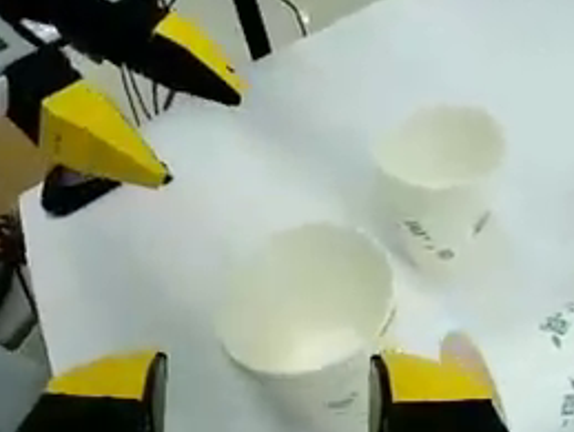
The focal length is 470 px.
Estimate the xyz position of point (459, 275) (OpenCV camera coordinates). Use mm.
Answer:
(108, 41, 277)

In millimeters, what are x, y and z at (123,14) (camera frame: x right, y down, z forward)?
(-72, -86, 180)

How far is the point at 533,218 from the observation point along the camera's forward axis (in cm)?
29.0

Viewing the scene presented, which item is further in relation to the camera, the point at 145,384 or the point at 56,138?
the point at 56,138

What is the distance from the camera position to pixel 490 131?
239mm

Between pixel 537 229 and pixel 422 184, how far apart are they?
11.7 centimetres

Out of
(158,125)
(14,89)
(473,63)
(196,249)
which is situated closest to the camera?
(14,89)

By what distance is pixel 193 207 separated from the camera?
392 millimetres

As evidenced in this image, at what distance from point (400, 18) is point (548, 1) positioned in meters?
0.22

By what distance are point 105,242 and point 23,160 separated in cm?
152.4

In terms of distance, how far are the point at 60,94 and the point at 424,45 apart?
0.46m

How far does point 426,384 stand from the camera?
0.09 m

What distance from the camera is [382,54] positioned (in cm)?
51.3

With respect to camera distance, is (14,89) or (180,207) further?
(180,207)

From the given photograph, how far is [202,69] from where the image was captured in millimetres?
190

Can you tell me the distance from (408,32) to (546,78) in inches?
8.13

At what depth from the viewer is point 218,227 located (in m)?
0.37

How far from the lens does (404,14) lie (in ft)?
1.92

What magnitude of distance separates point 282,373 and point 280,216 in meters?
0.21

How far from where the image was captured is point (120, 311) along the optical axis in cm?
32.2

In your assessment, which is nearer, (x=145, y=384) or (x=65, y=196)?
(x=145, y=384)

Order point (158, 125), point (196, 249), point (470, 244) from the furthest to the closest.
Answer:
point (158, 125) → point (196, 249) → point (470, 244)

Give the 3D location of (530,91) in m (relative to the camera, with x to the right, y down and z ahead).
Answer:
(0.235, -0.108, 0.388)
